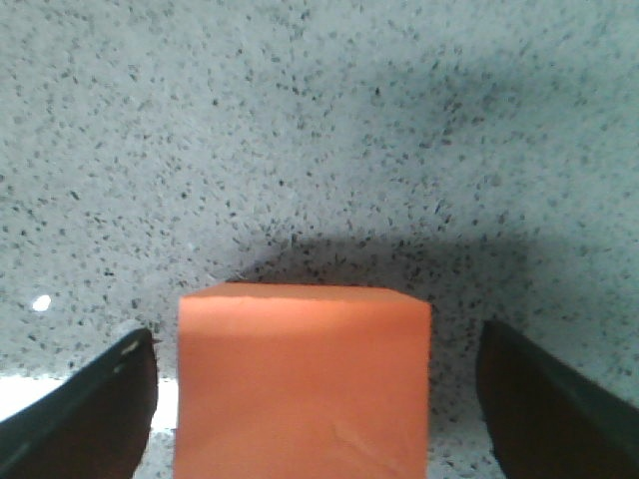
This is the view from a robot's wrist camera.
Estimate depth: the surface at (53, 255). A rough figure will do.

174 millimetres

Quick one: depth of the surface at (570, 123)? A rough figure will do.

188 millimetres

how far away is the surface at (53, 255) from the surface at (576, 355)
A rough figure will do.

190 millimetres

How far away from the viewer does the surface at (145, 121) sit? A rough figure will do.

180 millimetres

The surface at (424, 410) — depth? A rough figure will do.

116 millimetres

